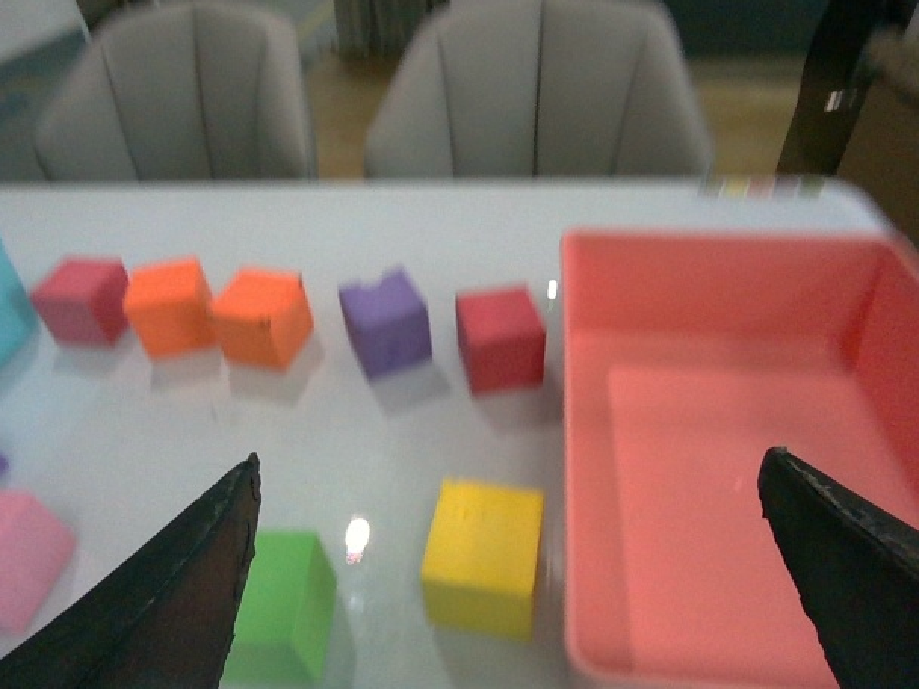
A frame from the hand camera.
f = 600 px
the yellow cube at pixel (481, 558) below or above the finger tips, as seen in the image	below
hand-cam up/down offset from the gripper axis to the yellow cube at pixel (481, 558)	20 centimeters down
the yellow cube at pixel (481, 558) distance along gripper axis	15 centimeters
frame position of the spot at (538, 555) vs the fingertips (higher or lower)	lower
